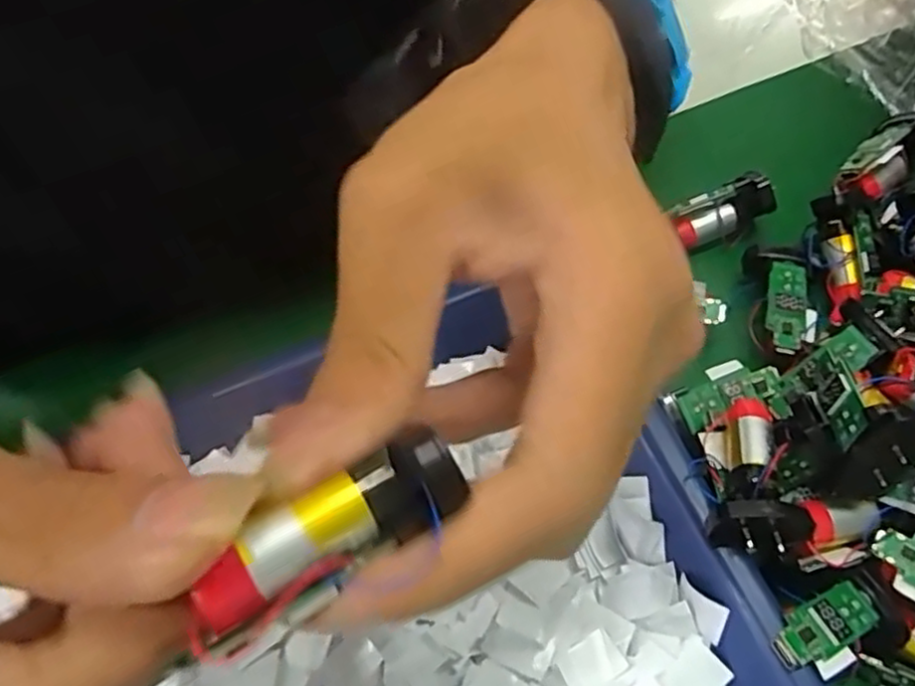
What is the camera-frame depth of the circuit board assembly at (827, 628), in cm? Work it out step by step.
Opposite edges: (777, 651), (874, 599)
True size parallel to the image plane ≈ 3.4 cm
Size in pixels = √((874 - 777)² + (651 - 599)²) = 110 px
Focal length ≈ 700 px
Depth = focal length · true size / size in pixels = 700 · 3.4 / 110 = 21.6 cm
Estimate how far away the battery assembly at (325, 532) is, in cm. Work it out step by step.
Opposite edges: (180, 658), (469, 495)
True size parallel to the image plane ≈ 5.3 cm
Size in pixels = √((469 - 180)² + (658 - 495)²) = 332 px
Depth = focal length · true size / size in pixels = 700 · 5.3 / 332 = 11.2 cm
